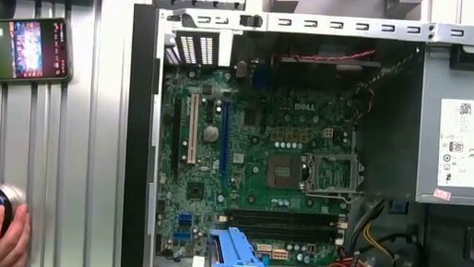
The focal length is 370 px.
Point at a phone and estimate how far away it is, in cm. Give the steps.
Pixel: (7, 51)
Opposite edges: (6, 20), (7, 81)
Size in pixels = √((7 − 6)² + (81 − 20)²) = 61 px
Real size ≈ 7.8 cm
Distance = focal length × real size / size in pixels = 370 × 7.8 / 61 = 47.3 cm
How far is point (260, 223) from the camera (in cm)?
46.2
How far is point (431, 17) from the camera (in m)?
0.478
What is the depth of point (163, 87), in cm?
46.4
